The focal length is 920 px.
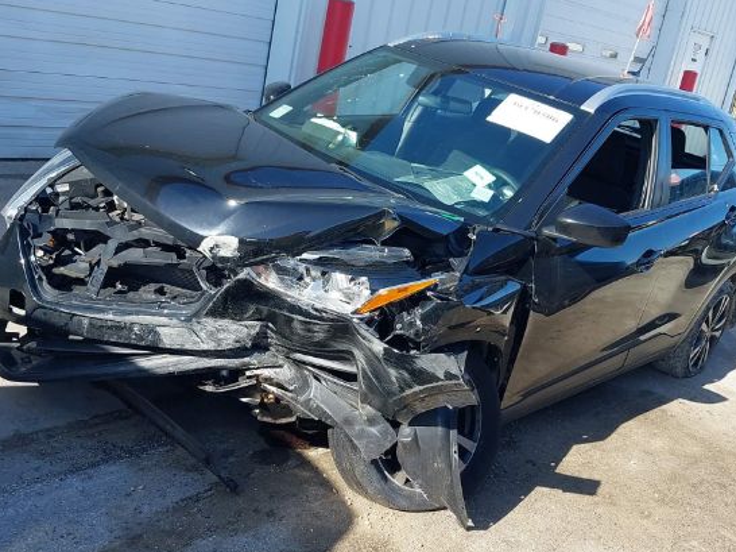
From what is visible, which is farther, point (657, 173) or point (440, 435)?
point (657, 173)

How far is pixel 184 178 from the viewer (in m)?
3.32

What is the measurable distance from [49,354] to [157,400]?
2.38 feet

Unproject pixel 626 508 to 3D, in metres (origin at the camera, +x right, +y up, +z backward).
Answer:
(1.16, -1.04, -4.20)

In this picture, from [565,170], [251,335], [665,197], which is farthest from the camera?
[665,197]

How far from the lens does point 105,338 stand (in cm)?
330

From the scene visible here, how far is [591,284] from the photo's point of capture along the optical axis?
4045mm

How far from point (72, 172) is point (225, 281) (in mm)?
1112

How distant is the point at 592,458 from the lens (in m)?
4.61

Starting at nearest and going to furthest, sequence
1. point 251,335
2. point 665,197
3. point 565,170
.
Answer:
point 251,335, point 565,170, point 665,197

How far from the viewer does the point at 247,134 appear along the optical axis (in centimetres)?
397

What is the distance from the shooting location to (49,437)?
3.66 m

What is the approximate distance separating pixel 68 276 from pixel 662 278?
2900mm

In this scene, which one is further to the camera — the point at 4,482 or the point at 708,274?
the point at 708,274

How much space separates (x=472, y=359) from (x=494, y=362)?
21 centimetres

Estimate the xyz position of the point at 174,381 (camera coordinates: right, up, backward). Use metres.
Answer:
(-0.72, -0.39, -3.44)

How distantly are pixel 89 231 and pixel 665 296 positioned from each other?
9.59 ft

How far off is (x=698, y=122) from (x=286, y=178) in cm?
285

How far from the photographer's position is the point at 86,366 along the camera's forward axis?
337 cm

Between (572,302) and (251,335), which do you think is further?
(572,302)

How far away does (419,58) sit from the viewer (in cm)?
472

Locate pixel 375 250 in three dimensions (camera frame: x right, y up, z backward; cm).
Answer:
(3, 9, -329)

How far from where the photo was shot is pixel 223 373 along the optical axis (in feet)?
10.9
